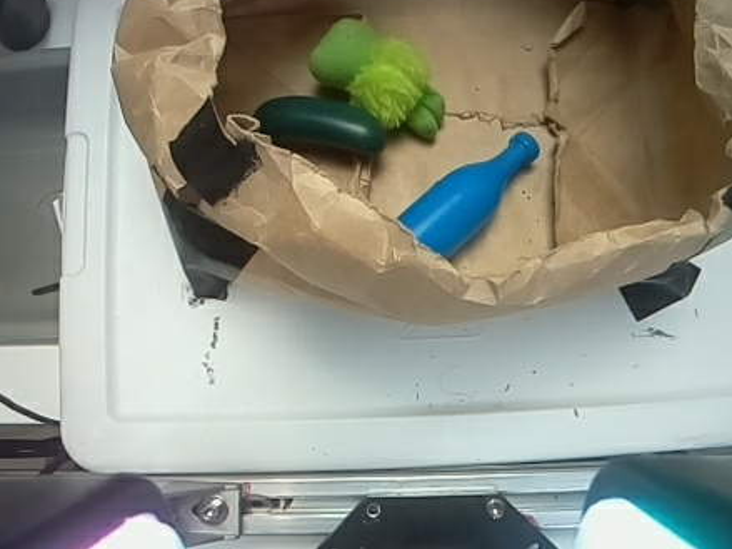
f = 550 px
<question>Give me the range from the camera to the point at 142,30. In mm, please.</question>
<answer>approximately 213 millimeters</answer>
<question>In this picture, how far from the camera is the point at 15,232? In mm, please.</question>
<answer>approximately 341 millimeters</answer>
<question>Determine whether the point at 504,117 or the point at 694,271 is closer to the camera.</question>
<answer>the point at 694,271</answer>
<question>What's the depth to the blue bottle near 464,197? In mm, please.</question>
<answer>approximately 275 millimeters</answer>
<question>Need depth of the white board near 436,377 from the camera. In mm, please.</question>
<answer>approximately 281 millimeters</answer>
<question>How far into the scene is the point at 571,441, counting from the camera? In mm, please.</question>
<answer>approximately 273 millimeters</answer>
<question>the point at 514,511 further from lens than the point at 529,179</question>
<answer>no</answer>
